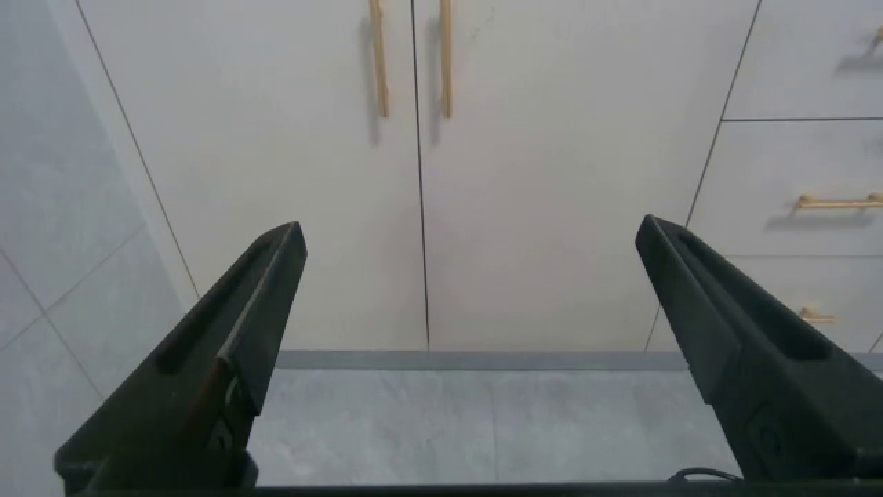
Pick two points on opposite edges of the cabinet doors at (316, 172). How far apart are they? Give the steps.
Actual size ≈ 39.1 cm
Endpoints: (152, 179), (417, 168)
Apparent size = √((417 − 152)² + (179 − 168)²) = 265 px
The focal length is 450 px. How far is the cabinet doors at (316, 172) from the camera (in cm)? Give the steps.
Distance from the camera = focal length × actual size ÷ apparent size = 450 × 39.1 ÷ 265 = 66.4 cm
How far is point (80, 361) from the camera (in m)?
0.58
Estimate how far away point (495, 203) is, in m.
0.68
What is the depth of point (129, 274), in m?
0.67
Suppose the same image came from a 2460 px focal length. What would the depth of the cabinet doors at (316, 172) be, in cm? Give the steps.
Distance from the camera = focal length × actual size ÷ apparent size = 2460 × 39.1 ÷ 265 = 363.0 cm
